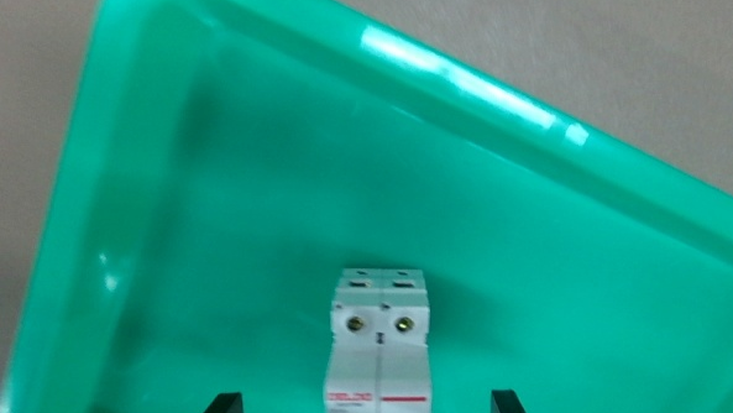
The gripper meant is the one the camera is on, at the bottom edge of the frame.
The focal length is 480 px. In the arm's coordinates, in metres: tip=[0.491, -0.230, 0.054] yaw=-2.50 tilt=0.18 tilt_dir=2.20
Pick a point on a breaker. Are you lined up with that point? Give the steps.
Breaker: pixel (378, 383)
Where the gripper would land: (366, 404)
Error right in the picture ≈ 0.006 m
Error up in the picture ≈ 0.011 m
Picture right, in the arm's axes = (cos(yaw), sin(yaw)) = (cos(-2.50), sin(-2.50)) = (-0.801, -0.598)
Picture up, in the arm's axes = (-sin(yaw), cos(yaw)) = (0.598, -0.801)
Move = error right × picture right + error up × picture up = 0.006 × (-0.801, -0.598) + 0.011 × (0.598, -0.801) = (0.002, -0.012) m
Goal = tip + move = (0.491, -0.230) + (0.002, -0.012) = (0.493, -0.242) m
Distance to move = √(0.002² + (-0.012)²) = 0.012 m
Lined up (within 0.02 m)? 0.012 < 0.02, so yes
